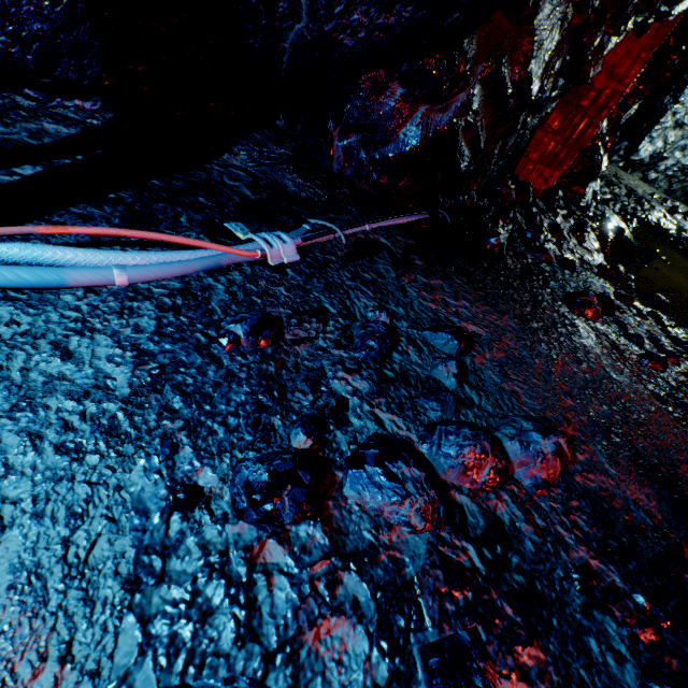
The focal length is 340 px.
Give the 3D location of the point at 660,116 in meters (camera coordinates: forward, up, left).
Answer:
(8.80, 5.82, -8.10)

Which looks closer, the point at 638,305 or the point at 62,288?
the point at 62,288

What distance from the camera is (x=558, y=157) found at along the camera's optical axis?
13.3 ft

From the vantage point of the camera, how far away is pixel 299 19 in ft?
5.98

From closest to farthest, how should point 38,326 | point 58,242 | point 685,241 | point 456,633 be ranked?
1. point 456,633
2. point 38,326
3. point 58,242
4. point 685,241

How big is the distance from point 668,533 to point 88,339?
7.57ft

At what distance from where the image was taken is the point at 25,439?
0.86 meters

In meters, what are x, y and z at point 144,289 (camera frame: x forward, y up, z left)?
(1.32, 0.21, 0.76)

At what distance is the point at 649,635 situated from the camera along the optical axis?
108cm

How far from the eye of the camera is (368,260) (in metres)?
2.11

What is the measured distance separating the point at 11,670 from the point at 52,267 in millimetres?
1162

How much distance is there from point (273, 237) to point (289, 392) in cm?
93

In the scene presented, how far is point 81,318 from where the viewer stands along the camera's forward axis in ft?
3.75

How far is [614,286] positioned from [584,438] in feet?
9.84

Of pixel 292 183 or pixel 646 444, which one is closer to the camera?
pixel 646 444

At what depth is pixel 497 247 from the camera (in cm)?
290

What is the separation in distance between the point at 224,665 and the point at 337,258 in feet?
5.70

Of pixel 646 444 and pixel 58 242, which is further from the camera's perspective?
pixel 646 444

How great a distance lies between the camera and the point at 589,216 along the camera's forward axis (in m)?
4.67

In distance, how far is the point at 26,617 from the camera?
67 cm

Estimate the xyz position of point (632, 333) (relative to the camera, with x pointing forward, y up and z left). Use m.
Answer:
(2.65, 0.08, -2.23)

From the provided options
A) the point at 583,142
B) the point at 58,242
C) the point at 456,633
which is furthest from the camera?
the point at 583,142

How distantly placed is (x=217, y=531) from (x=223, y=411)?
1.15 ft
